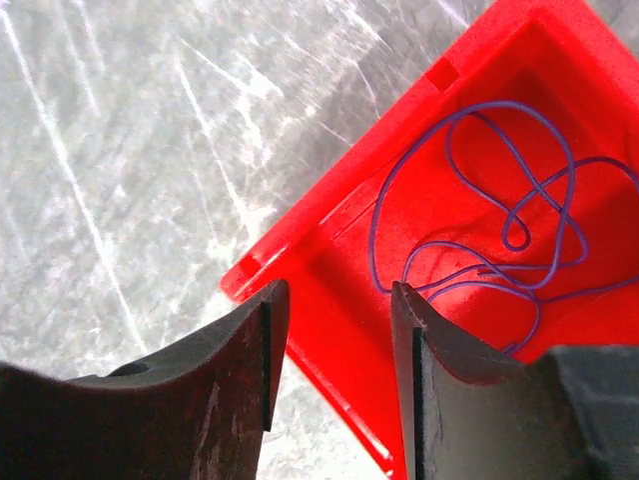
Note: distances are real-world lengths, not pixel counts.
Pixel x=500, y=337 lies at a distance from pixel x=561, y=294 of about 3 centimeters.
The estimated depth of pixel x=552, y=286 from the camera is 19 centimeters.
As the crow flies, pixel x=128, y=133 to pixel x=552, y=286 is 25 centimeters.
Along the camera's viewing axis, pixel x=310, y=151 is 22 centimeters out.
